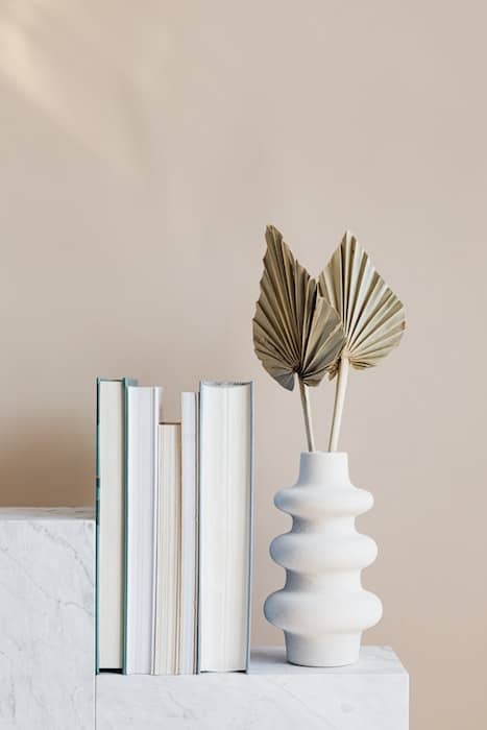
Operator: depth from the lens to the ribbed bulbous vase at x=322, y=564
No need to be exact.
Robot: Roughly 119 centimeters.
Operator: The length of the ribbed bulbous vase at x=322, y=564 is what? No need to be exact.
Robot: Roughly 18 centimeters.
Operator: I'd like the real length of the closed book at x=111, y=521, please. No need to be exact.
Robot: Roughly 23 centimeters.
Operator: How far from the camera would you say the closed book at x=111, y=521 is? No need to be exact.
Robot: Roughly 118 centimeters.
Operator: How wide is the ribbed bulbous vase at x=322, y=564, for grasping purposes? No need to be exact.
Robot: Roughly 8 centimeters.
